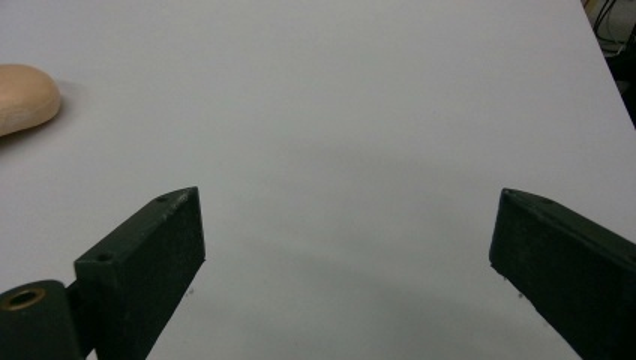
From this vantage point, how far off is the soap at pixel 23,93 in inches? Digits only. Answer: 7.0
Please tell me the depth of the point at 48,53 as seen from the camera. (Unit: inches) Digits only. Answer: 9.5
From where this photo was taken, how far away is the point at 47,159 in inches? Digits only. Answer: 6.9
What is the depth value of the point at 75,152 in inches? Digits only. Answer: 7.0
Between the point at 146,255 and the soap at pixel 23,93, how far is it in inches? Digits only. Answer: 7.1
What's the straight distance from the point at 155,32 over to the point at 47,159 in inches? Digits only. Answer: 5.4
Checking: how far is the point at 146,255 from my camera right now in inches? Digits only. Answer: 2.6
